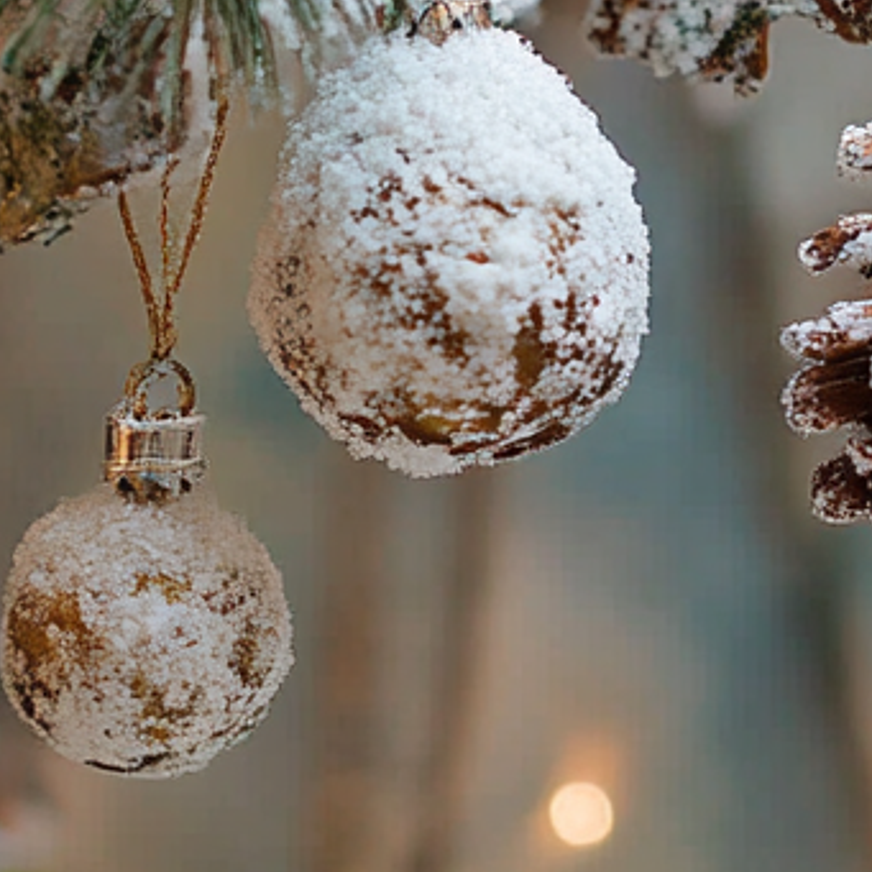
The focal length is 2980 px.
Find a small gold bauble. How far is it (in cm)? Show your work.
Position in the image: (141, 615)
Endpoints: (134, 776), (157, 418)
Size in pixels = sqrt((157 - 134)**2 + (776 - 418)**2) = 359 px
Actual size ~ 4.8 cm
Depth = focal length * actual size / size in pixels = 2980 * 4.8 / 359 = 39.8 cm
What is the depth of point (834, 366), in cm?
39.1
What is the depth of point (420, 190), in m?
0.357
